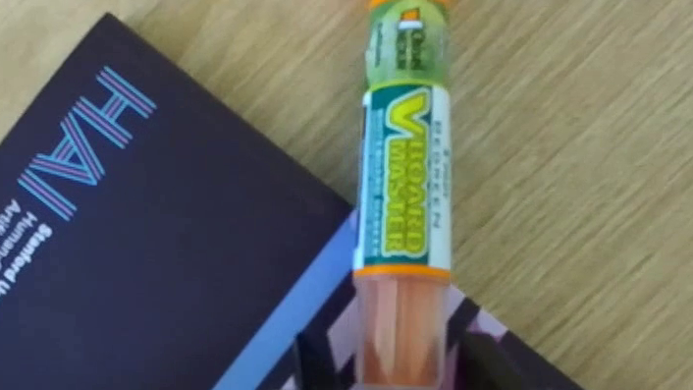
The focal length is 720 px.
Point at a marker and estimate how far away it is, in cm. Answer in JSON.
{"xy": [402, 257], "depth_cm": 16.1}
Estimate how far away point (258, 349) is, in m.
0.179
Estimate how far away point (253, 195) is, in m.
0.177
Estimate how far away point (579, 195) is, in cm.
19.0
